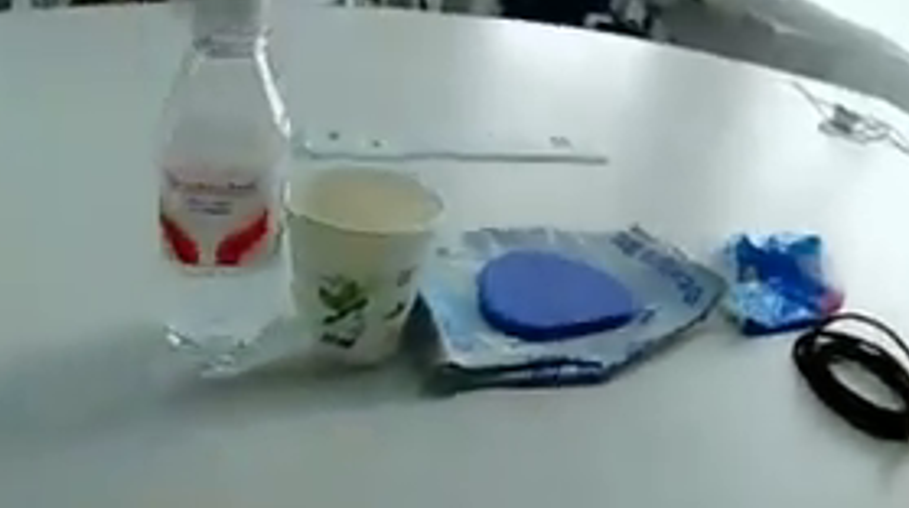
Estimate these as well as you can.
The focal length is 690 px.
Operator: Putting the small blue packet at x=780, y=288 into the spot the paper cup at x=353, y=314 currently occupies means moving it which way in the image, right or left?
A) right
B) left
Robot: B
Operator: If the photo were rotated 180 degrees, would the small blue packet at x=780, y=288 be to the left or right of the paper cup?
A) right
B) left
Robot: B
